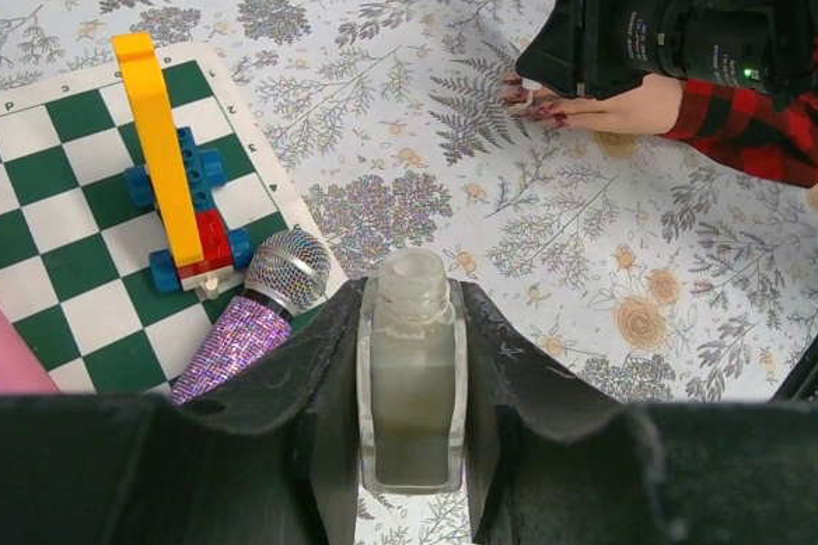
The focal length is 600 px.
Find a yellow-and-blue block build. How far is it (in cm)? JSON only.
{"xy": [172, 181], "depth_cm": 29.9}
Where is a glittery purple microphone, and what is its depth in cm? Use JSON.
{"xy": [289, 265], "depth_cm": 36.4}
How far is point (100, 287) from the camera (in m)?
0.377
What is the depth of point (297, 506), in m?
0.066
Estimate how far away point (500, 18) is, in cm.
57.6
